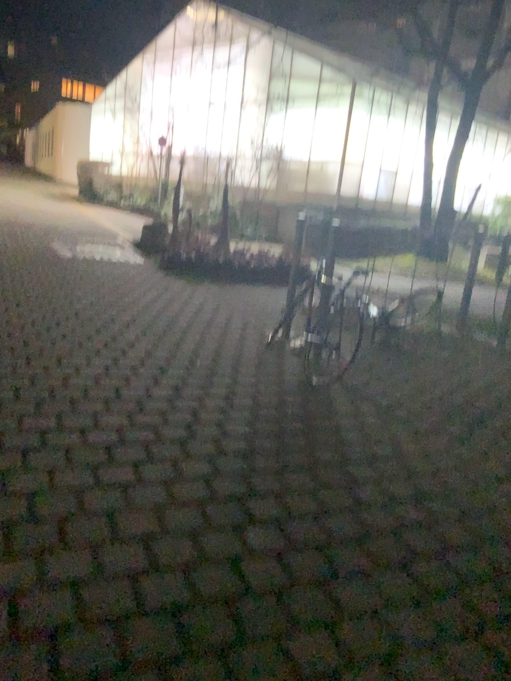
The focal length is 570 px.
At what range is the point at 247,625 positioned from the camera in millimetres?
1938

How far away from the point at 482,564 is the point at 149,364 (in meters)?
2.71

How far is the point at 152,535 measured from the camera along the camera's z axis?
2316 millimetres

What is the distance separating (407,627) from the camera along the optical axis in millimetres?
2031

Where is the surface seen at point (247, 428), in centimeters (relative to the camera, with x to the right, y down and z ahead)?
(-4, 58, 347)

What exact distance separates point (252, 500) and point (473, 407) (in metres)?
2.45

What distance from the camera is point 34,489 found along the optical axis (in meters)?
2.50

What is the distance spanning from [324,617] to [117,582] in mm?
752

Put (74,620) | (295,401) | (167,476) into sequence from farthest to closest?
(295,401)
(167,476)
(74,620)

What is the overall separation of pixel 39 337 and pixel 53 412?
151cm

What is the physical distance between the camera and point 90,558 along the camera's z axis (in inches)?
83.5

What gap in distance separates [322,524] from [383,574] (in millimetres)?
368

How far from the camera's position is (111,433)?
312 cm

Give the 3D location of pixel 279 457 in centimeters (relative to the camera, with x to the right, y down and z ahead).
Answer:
(14, 69, 315)

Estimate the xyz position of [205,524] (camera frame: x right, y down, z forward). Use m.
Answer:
(-0.21, 0.82, 2.44)

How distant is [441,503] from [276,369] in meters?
2.03

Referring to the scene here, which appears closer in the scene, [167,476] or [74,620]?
[74,620]

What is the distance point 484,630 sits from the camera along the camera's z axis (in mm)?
2076

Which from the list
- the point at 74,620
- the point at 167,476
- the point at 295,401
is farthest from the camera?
the point at 295,401

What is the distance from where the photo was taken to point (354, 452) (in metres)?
3.36

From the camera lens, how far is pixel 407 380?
489cm
